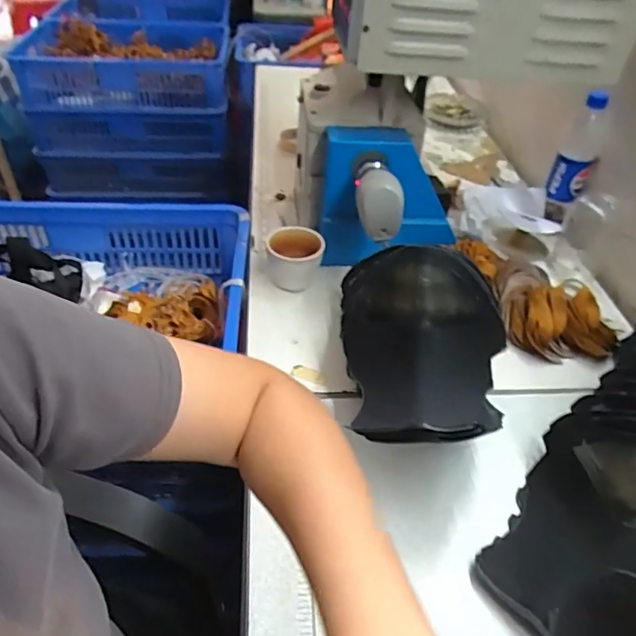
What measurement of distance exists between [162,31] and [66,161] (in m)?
0.562

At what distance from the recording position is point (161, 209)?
2.984 feet

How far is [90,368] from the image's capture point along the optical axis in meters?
0.277

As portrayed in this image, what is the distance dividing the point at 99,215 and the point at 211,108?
70.5cm

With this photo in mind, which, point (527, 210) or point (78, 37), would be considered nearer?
point (527, 210)

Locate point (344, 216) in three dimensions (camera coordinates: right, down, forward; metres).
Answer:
(0.038, -0.146, 0.773)

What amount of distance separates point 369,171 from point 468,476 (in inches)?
15.07

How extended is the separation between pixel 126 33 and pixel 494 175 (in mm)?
1205

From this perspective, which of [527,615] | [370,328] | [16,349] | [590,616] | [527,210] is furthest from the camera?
[527,210]

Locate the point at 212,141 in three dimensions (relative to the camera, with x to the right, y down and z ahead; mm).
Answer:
(-305, -511, 1552)

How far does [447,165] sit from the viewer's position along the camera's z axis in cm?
112.0

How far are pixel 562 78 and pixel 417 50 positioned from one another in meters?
0.203

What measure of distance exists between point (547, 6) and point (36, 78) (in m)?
1.293

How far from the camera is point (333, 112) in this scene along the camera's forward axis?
30.46 inches

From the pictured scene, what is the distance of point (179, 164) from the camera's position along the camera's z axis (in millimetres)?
1596

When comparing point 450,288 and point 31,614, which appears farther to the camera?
point 450,288

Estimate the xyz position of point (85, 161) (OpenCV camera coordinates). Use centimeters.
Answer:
(-67.1, -45.3, 154.6)

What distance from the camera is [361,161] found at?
0.720m

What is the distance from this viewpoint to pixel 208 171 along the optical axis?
1601mm

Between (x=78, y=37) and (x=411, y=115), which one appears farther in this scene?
(x=78, y=37)

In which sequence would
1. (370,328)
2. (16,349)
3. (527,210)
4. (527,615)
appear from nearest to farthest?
(16,349) < (527,615) < (370,328) < (527,210)

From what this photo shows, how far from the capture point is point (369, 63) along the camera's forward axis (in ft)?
2.040

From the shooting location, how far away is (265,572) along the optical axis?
475mm
